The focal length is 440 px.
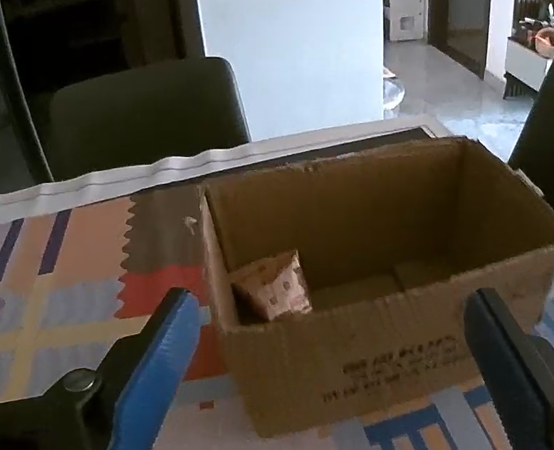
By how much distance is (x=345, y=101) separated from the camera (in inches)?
57.89

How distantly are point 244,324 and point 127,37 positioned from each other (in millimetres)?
1449

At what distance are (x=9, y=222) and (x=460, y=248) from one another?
0.63 meters

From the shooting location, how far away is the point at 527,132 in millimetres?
759

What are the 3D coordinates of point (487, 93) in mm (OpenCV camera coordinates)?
(1306, -809, 2419)

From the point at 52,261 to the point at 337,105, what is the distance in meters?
1.18

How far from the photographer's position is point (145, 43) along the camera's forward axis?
1.44 meters

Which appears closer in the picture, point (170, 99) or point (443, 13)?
point (170, 99)

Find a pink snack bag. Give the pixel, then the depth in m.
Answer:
[277, 285], 0.367 m

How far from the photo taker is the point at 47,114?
4.927ft

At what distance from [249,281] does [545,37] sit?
2277 millimetres

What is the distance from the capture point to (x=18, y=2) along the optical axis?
1252 mm

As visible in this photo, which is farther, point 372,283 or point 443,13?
point 443,13

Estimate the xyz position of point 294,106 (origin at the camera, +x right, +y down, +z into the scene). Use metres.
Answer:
(0.056, -0.402, 1.453)

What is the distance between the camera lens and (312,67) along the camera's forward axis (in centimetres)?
137.6

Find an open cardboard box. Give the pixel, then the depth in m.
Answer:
(380, 307), 0.228 m

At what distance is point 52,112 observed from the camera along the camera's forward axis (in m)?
0.72

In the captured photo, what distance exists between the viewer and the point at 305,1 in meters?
1.23

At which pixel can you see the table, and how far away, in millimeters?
(87, 277), 485 millimeters

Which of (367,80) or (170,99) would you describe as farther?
(367,80)
